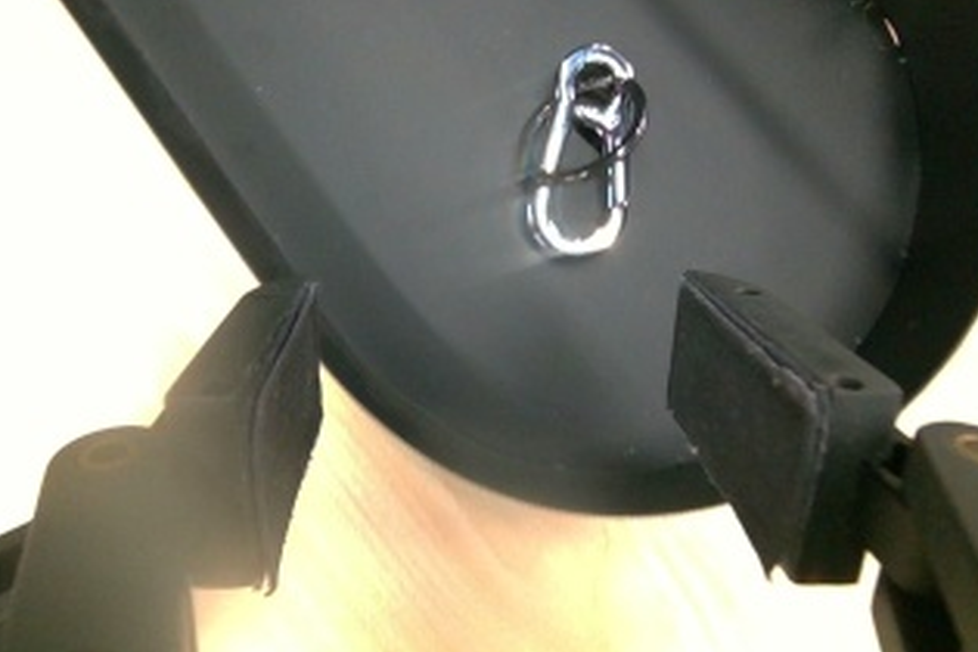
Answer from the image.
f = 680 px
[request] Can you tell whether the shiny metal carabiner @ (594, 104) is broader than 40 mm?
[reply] Nope.
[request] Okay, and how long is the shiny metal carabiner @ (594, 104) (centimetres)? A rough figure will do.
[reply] Approximately 5 cm.
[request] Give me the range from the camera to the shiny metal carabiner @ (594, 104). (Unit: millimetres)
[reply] Approximately 163 mm.
